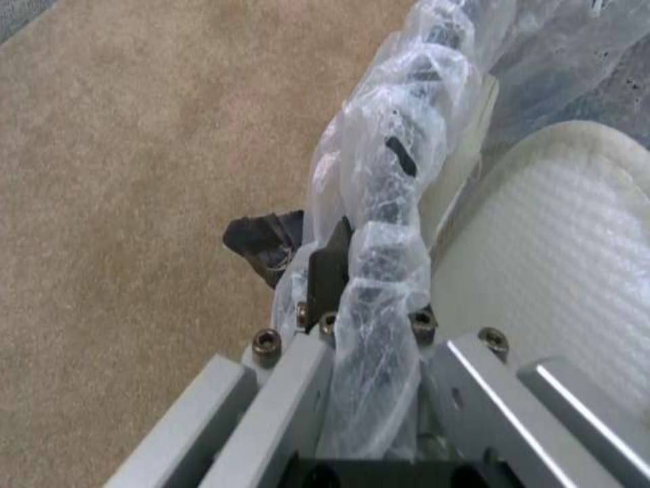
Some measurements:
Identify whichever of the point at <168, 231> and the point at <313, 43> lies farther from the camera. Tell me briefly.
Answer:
The point at <313, 43>.
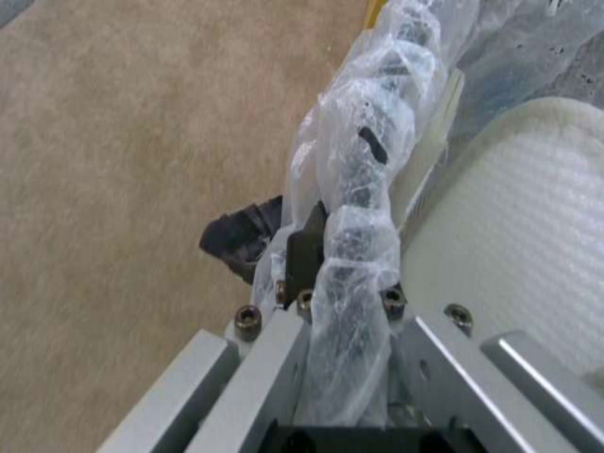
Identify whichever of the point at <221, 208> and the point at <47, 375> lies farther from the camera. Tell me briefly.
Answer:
The point at <221, 208>.
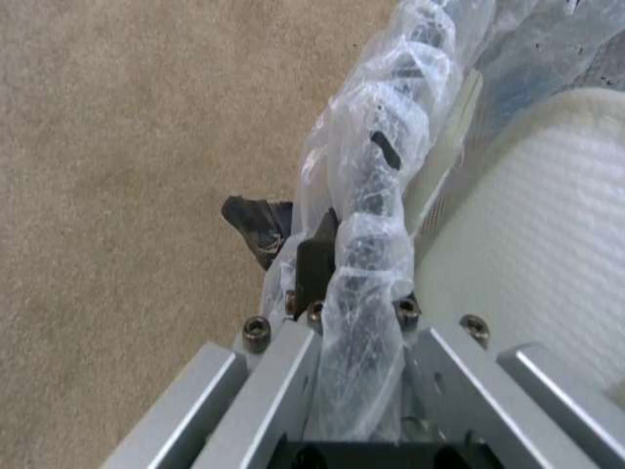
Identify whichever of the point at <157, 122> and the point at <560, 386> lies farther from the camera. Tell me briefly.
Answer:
The point at <157, 122>.
